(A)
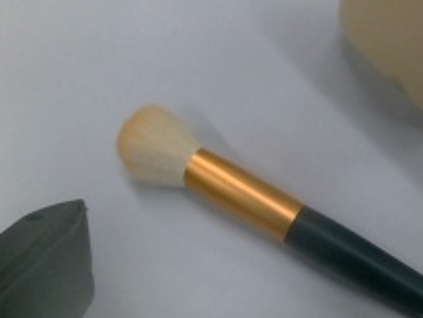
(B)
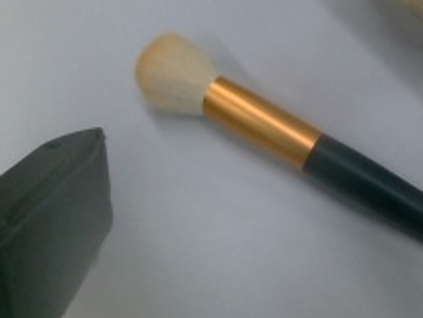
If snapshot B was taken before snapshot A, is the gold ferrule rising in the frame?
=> No
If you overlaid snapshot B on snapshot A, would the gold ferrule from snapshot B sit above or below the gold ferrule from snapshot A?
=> Above
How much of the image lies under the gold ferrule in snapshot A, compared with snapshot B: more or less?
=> Less
